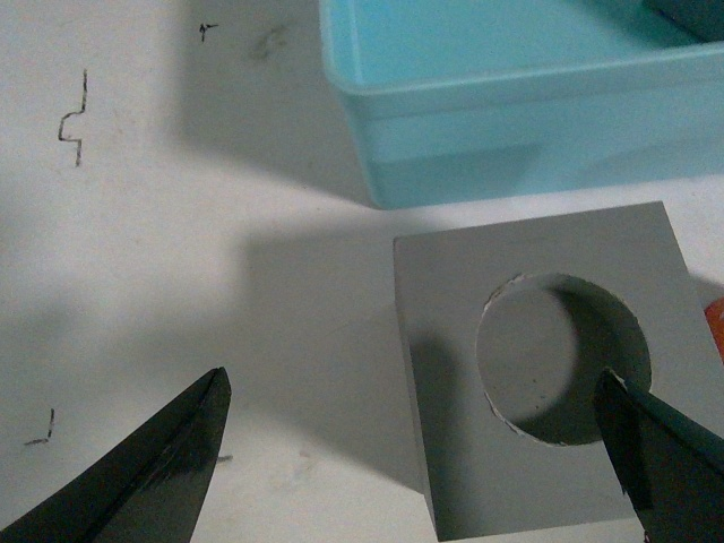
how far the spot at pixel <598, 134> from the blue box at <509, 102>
Around 5.1 cm
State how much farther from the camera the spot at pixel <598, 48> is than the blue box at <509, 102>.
Around 11.3 cm
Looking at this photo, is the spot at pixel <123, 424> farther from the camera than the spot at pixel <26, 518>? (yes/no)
Yes
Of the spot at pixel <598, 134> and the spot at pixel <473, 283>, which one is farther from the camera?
The spot at pixel <598, 134>
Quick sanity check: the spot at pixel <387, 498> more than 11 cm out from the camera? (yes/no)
Yes
